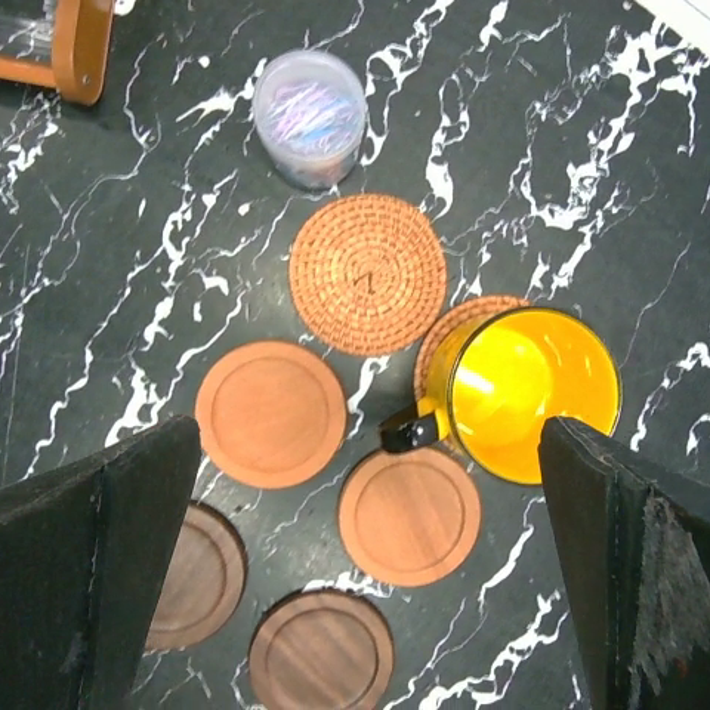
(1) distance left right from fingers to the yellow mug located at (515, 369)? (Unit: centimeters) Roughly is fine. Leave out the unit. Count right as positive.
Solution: 8
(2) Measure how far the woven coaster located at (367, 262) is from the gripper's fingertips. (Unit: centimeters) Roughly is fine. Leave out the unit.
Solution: 22
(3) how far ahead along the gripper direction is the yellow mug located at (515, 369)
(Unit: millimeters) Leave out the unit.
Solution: 143
